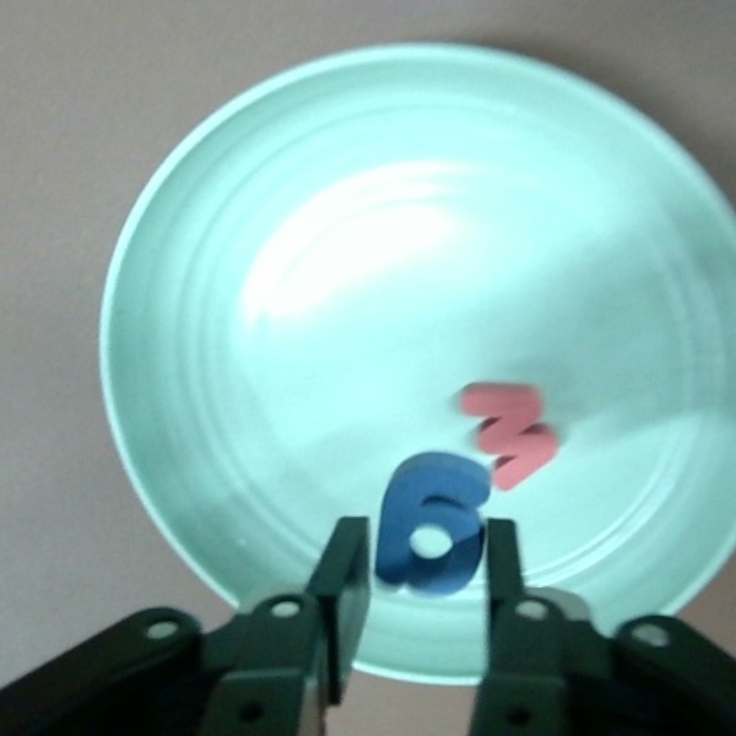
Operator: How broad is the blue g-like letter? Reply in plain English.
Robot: My estimate is 2.3 centimeters.
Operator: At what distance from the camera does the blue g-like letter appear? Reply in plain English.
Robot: Somewhere near 15.4 centimeters.
